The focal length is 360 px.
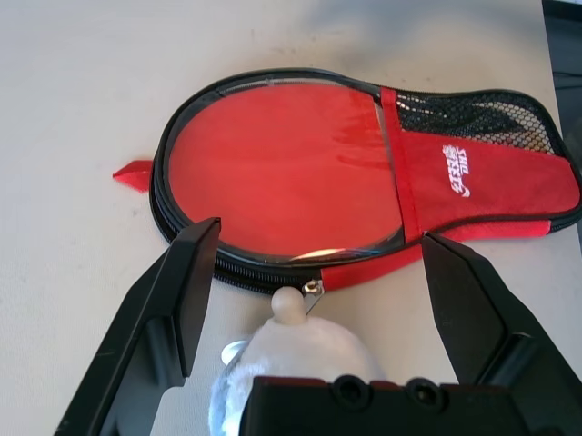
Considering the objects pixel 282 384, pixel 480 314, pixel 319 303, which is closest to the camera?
pixel 282 384

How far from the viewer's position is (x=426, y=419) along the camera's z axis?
0.06 m

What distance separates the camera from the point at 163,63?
0.31m

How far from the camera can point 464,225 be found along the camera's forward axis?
8.17 inches

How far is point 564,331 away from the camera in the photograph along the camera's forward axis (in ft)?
0.62

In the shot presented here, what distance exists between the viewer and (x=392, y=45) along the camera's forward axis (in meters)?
0.34

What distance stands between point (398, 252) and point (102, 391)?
16.3cm

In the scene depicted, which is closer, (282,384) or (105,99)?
(282,384)

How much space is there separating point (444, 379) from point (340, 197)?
0.367ft

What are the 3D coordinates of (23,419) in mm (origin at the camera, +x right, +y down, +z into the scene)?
(-120, 90, 160)

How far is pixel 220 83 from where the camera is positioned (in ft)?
0.87

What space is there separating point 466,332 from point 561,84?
1.079 feet

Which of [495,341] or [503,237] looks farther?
[503,237]

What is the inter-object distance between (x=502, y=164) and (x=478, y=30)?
0.709 ft

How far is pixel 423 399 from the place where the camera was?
60 mm

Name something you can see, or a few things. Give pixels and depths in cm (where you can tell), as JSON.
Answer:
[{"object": "case", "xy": [300, 173], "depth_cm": 22.9}, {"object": "mesh pocket", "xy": [473, 114]}, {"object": "table", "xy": [82, 82], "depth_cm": 28.9}]

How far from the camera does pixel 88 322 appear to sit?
0.604 ft

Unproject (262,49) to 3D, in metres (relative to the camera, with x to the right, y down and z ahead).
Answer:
(-0.026, -0.155, 0.327)
